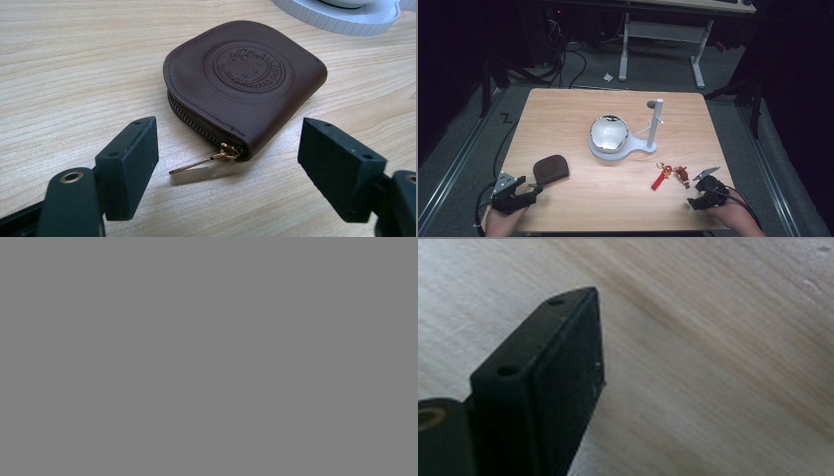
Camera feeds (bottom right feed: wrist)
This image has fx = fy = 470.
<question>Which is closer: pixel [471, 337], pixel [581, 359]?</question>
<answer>Pixel [581, 359].</answer>
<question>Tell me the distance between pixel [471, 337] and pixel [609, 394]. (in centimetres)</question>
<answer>4 cm.</answer>
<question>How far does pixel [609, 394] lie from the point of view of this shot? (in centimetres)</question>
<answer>12 cm.</answer>
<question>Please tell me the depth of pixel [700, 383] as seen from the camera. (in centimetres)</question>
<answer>12 cm.</answer>
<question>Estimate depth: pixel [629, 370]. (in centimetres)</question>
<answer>12 cm.</answer>
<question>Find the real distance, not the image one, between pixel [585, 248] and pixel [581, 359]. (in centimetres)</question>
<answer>4 cm.</answer>
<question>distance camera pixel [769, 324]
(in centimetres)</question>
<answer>11 cm.</answer>
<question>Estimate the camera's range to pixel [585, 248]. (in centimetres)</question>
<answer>12 cm.</answer>
